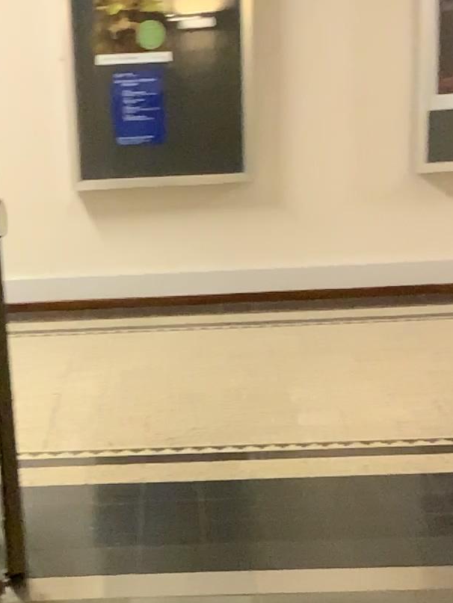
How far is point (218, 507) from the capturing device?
3906mm

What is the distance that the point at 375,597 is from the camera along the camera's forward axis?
3.21 m

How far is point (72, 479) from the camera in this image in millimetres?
4152

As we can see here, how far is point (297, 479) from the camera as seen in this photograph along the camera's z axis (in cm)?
413

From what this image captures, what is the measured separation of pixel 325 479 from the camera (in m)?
4.12
